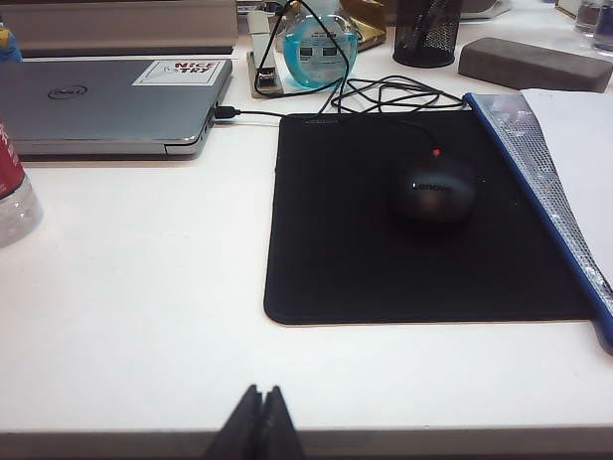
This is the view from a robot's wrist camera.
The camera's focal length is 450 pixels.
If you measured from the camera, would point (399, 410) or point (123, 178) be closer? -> Point (399, 410).
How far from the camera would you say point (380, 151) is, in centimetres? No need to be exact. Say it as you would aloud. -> Forty-one centimetres.
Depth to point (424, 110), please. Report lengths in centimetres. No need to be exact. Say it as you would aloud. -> Forty-nine centimetres.
